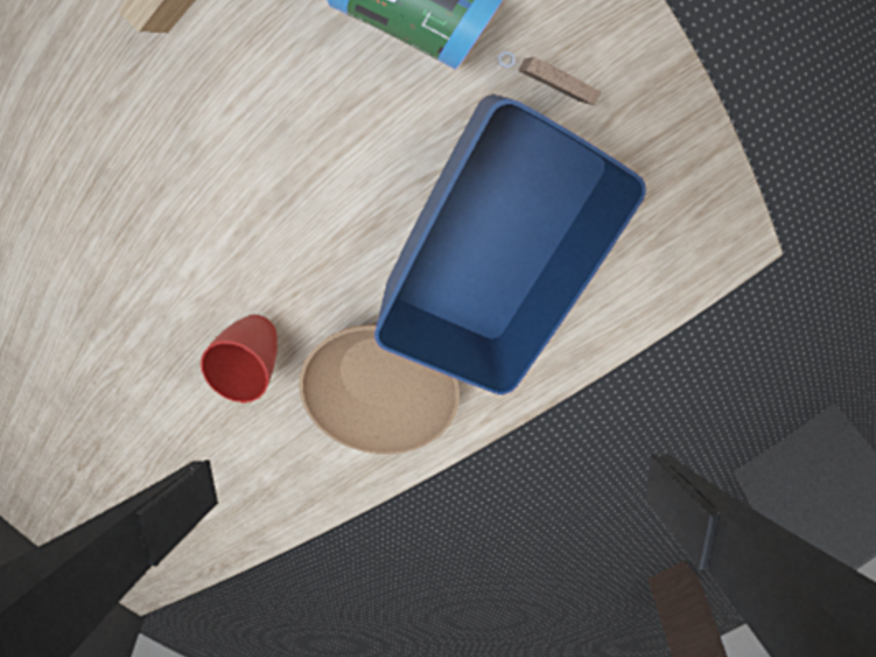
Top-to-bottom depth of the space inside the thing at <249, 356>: 6.3 centimeters
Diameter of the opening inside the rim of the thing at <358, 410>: 14.8 centimeters
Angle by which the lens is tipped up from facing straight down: 30 degrees
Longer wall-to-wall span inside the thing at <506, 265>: 20.0 centimeters
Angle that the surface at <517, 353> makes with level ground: 90 degrees
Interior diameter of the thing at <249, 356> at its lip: 6.3 centimeters
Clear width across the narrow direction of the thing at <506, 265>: 11.8 centimeters
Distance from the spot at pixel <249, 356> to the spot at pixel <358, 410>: 12.8 centimeters
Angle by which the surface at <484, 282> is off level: 0 degrees
